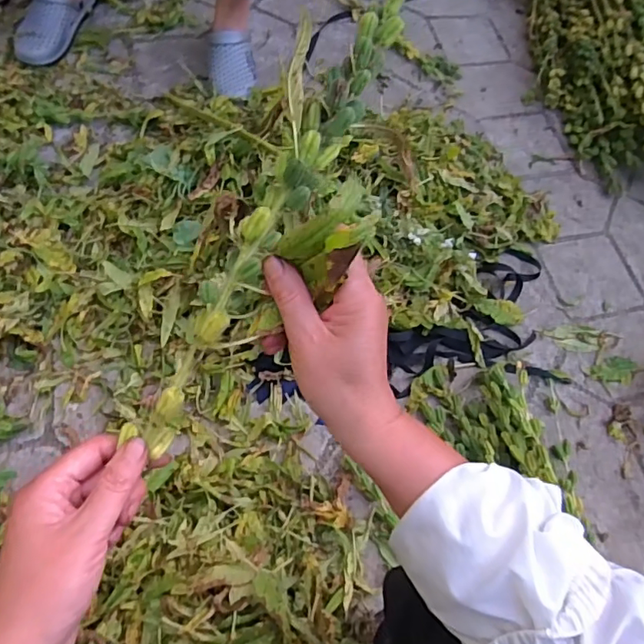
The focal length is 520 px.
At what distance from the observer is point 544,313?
0.913 m

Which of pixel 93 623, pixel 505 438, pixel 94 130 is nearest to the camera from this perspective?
pixel 93 623

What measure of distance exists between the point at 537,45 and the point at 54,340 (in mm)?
1120

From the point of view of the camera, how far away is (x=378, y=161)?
0.852 meters

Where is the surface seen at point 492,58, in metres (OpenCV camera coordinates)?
(0.386, -0.599, 1.156)

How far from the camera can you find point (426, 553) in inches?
11.93

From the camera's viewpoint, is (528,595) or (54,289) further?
(54,289)

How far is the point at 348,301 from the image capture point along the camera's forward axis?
306mm

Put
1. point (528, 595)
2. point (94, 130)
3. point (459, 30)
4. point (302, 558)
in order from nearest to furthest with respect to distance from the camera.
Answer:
point (528, 595)
point (302, 558)
point (94, 130)
point (459, 30)

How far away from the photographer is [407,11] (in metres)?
1.133

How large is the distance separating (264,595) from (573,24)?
1187 mm

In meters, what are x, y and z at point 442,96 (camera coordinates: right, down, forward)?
(0.253, -0.476, 1.077)

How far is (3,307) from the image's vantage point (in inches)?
30.21

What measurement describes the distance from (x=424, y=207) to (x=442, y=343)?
22.2 centimetres

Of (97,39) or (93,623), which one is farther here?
(97,39)

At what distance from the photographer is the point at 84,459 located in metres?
0.320

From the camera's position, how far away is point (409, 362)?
0.841 m

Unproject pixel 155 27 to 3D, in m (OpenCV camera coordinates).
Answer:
(-0.343, -0.608, 1.047)

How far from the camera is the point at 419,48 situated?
43.37 inches

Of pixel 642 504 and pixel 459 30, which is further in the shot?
pixel 459 30

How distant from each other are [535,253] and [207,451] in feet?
2.172

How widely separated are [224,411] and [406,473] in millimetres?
503

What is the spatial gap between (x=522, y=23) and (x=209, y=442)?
1.151 metres
